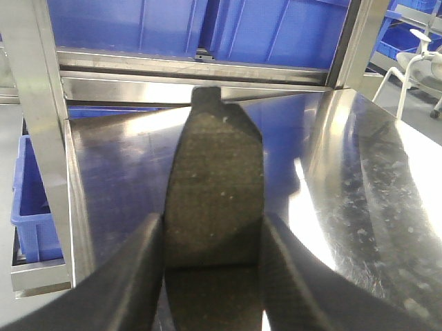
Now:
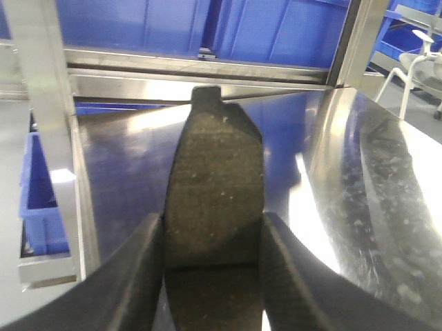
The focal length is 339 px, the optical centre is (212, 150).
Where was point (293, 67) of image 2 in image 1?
[291, 68]
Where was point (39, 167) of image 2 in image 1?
[32, 171]
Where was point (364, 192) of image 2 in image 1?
[365, 198]
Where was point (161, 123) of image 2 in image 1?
[157, 127]
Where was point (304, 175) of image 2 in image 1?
[303, 181]
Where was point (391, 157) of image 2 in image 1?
[394, 161]
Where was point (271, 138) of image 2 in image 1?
[269, 141]
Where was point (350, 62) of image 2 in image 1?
[350, 63]
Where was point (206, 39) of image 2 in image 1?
[203, 40]
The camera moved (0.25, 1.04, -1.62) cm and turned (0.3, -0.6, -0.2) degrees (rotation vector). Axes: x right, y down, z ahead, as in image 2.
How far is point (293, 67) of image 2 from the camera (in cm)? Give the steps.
Match in image 1: (291, 68)
Lens distortion: small
With the camera's turn undone = (291, 68) rotated by (-0.3, 0.6, 0.2) degrees = (295, 70)
Disparity in y = 70 − 67 = 3 px, too small to triangulate
Depth by eye ≈ 77.6 cm
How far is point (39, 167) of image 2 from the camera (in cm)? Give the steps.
Match in image 1: (32, 171)
Lens distortion: small
With the camera's turn undone = (32, 171) rotated by (-0.3, 0.6, 0.2) degrees = (36, 172)
Disparity in y = 172 − 167 = 5 px, too small to triangulate
Depth by eye ≈ 95.1 cm
